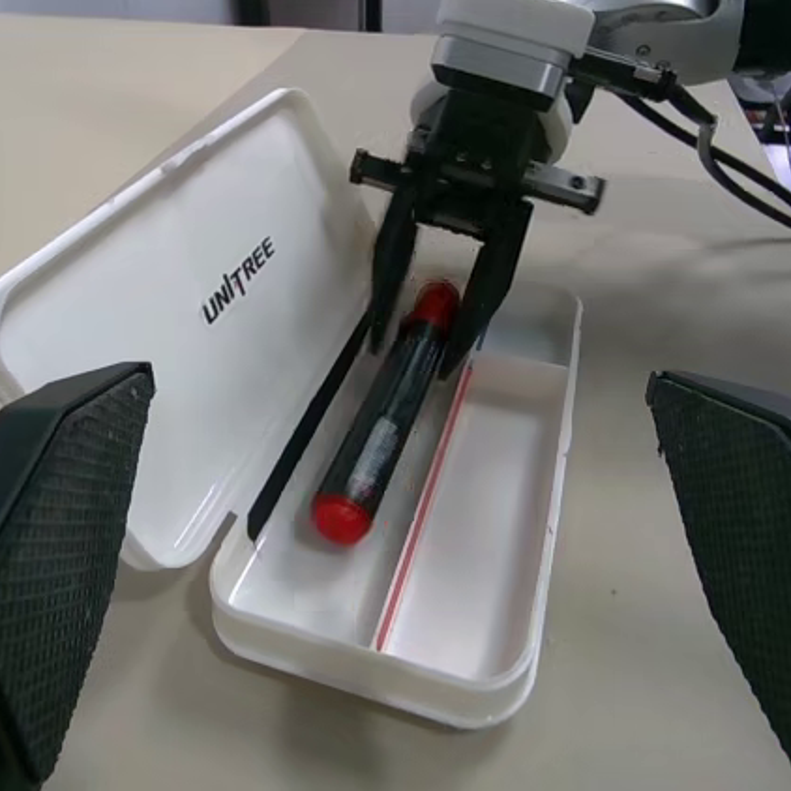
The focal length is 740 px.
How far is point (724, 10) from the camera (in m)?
0.28
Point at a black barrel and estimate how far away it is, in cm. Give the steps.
Pixel: (392, 407)
Opposite edges: (364, 402), (414, 423)
Apparent size = sqrt((414 - 364)^2 + (423 - 402)^2) = 54 px
Physical size: about 1.8 cm
Distance = focal length * physical size / apparent size = 740 * 1.8 / 54 = 24.7 cm
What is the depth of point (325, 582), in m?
0.21
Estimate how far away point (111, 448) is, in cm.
8.6
